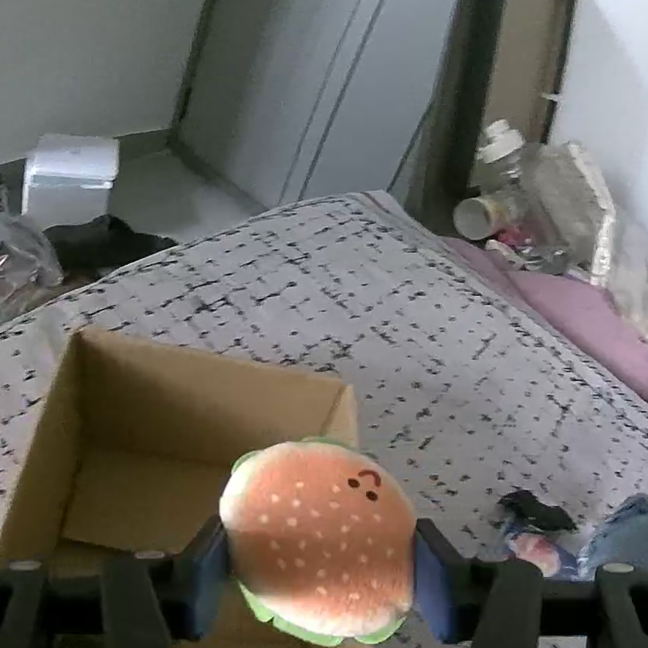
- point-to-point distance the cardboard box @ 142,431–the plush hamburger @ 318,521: 219 mm.
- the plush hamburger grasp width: 42 mm.
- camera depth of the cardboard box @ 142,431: 318 mm.
